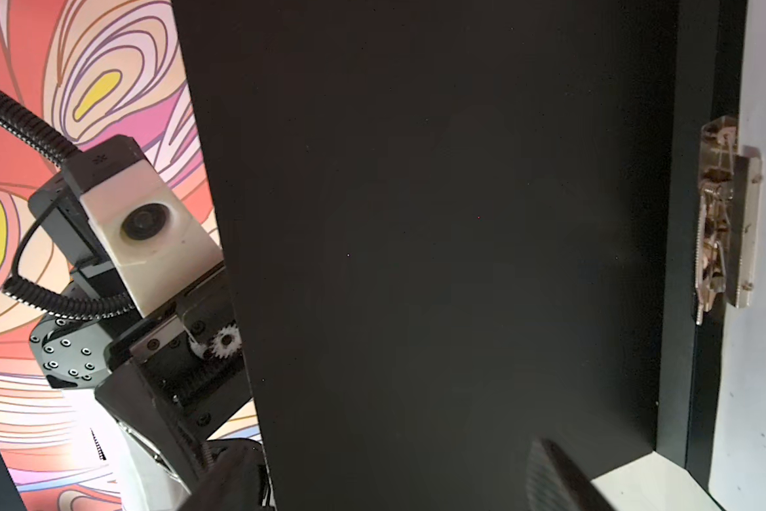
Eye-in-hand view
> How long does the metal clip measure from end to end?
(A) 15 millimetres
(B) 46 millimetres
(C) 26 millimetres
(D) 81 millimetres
(D) 81 millimetres
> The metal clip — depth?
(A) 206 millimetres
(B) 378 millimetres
(A) 206 millimetres
